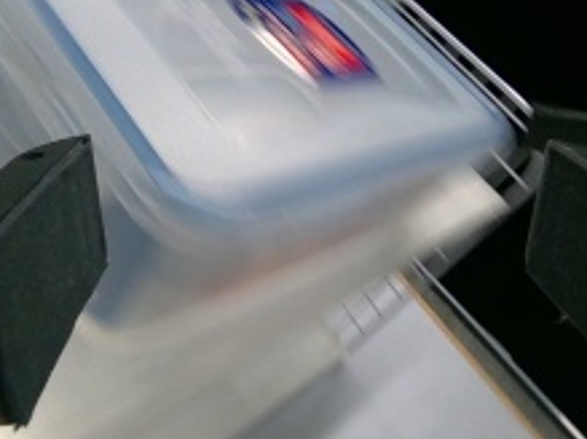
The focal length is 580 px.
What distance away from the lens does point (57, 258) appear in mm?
90

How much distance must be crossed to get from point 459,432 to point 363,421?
10.2 cm

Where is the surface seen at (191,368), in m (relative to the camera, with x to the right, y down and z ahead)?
(-0.070, 0.102, 0.403)

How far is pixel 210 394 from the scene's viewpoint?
0.397 meters

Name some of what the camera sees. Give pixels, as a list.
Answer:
- box [247,95]

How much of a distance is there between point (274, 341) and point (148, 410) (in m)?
0.120

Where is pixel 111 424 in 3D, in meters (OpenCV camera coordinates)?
(-0.109, 0.122, 0.350)

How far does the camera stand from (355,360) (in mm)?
497

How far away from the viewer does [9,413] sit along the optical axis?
0.258ft

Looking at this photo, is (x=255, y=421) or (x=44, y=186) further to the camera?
(x=255, y=421)

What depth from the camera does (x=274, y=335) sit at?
461 mm

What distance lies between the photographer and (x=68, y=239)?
0.306 feet

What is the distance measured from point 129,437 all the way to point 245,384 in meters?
0.093

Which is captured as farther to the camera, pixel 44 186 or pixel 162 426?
pixel 162 426

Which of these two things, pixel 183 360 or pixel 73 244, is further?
pixel 183 360

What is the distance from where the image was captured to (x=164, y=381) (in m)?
0.385

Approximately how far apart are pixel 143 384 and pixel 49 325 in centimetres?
30.8

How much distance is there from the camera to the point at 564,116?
28.4 centimetres
